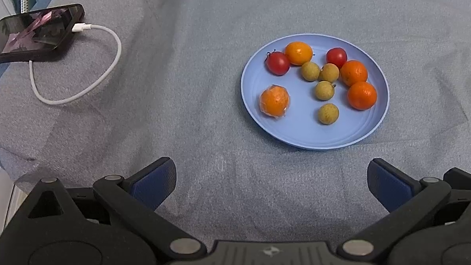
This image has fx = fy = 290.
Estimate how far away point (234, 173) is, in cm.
31.5
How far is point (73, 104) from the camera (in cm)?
22.0
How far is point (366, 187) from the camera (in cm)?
30.7
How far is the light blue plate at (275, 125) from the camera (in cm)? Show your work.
Real size ≈ 19.2 cm
Edge pixels: (241, 77), (389, 107)
Size in the image = √((389 − 241)² + (107 − 77)²) = 151 px
Depth = focal length × real size / size in the image = 290 × 19.2 / 151 = 36.9 cm
